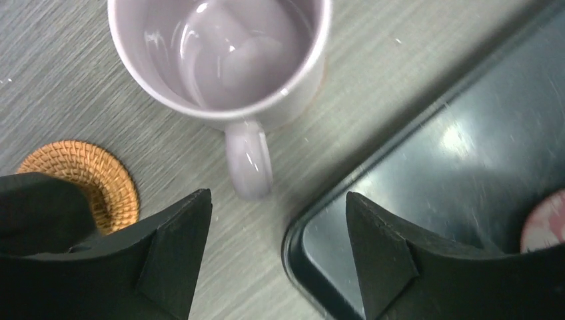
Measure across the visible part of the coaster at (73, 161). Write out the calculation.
True size ~ 8.8 cm
Opposite edges: (41, 147), (138, 216)
Size in the image = sqrt((138 - 41)**2 + (216 - 147)**2) = 119 px
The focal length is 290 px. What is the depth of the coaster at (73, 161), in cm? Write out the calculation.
Distance = focal length * true size / size in the image = 290 * 8.8 / 119 = 21.4 cm
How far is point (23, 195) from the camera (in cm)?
15.0
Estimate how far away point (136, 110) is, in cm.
21.5
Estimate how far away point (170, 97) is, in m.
0.123
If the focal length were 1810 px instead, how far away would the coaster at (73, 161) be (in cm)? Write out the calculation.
Distance = focal length * true size / size in the image = 1810 * 8.8 / 119 = 133.8 cm
